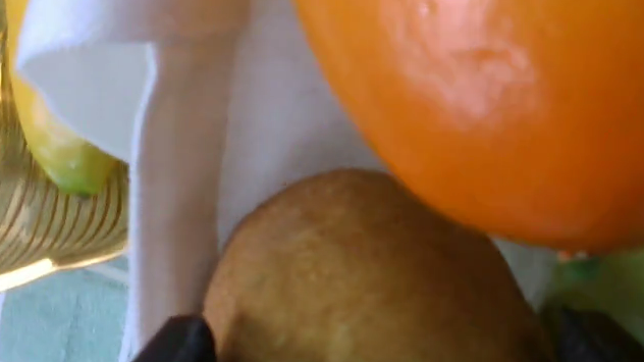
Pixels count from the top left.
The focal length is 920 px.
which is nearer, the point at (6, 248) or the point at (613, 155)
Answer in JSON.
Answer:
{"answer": "point at (613, 155)"}
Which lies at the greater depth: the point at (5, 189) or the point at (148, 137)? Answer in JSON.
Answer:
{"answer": "point at (5, 189)"}
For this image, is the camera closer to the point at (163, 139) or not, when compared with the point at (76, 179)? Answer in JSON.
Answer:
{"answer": true}
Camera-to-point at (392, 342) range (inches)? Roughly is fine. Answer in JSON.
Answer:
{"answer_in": 4}
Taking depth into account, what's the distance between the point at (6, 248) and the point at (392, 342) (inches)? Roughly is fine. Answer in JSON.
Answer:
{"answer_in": 6}
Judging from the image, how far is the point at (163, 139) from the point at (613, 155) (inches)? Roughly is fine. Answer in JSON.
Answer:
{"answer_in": 2}
